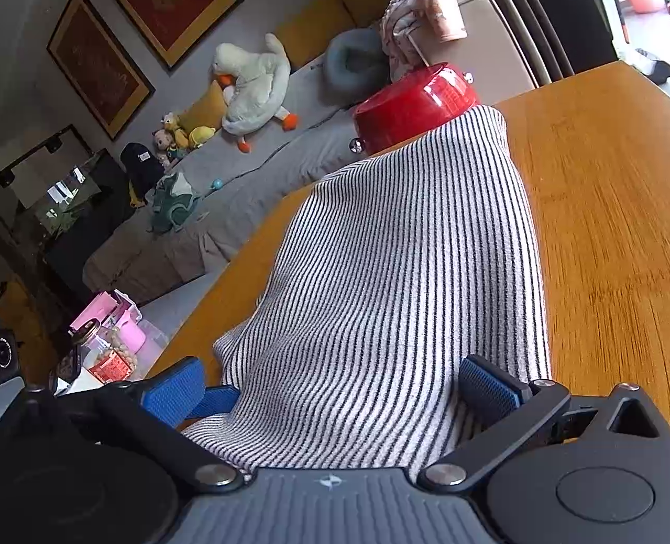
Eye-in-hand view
<question>Could you tell me how far apart the striped garment seen at (404, 269) and the jar seen at (106, 353) really are (inches)? Leave out the unit.</question>
<answer>31.5</answer>
<question>Tell me if the spot at pixel (34, 244) is farther away than the striped garment seen at (404, 269). (yes/no)</question>
<answer>Yes.</answer>
<question>How far does the jar seen at (106, 353) lie from the point of view of this shot (inches)? Leave out the unit.</question>
<answer>29.7</answer>
<question>Which of the spot at pixel (616, 26) and the spot at pixel (576, 166) is at the greater distance from the camera?</question>
<answer>spot at pixel (616, 26)</answer>
<question>quick check: the spot at pixel (411, 229) or the spot at pixel (306, 13) closer to cam?</question>
<answer>spot at pixel (411, 229)</answer>
<question>Going by depth from the camera, is the spot at pixel (451, 377) the nearer one relative to the spot at pixel (559, 219)? (yes/no)</question>
<answer>Yes.</answer>
